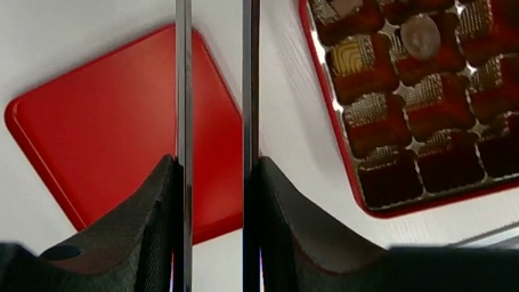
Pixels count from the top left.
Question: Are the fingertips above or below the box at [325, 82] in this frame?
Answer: below

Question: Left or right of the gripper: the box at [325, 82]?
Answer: right

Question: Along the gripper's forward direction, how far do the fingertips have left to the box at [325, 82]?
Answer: ~12.0 cm

